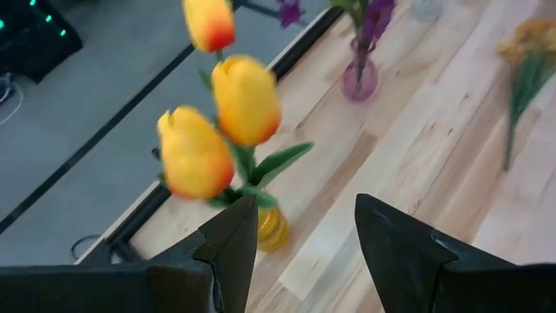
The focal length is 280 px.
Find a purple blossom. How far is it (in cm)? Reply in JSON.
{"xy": [373, 14], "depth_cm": 23.5}
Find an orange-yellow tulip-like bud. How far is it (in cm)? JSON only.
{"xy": [244, 83], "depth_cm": 12.4}
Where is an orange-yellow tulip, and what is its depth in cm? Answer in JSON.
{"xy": [209, 14], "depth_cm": 17.1}
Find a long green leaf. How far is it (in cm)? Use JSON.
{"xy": [279, 161], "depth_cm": 21.0}
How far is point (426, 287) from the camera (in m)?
0.06
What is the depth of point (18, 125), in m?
1.86
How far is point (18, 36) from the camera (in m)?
1.85
